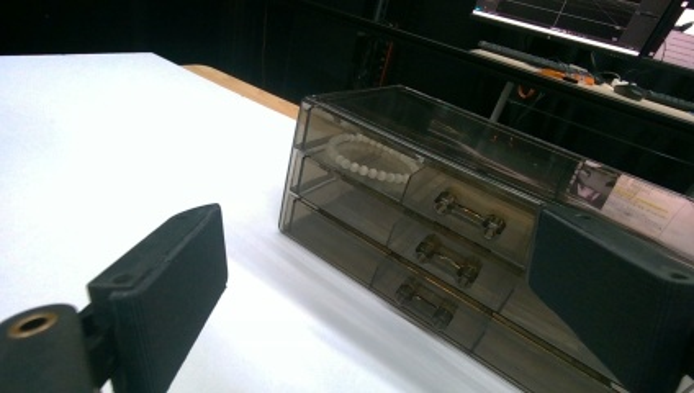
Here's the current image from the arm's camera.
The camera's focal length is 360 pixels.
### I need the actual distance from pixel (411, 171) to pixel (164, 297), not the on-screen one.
0.151 meters

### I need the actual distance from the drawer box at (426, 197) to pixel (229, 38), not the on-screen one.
1.379 meters

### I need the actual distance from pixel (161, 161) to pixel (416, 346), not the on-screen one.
0.257 meters

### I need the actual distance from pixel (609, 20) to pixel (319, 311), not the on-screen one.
1.569 meters

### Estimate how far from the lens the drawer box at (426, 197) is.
0.194 meters

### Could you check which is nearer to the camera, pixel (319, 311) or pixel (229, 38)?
Pixel (319, 311)

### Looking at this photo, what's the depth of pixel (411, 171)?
0.195 meters

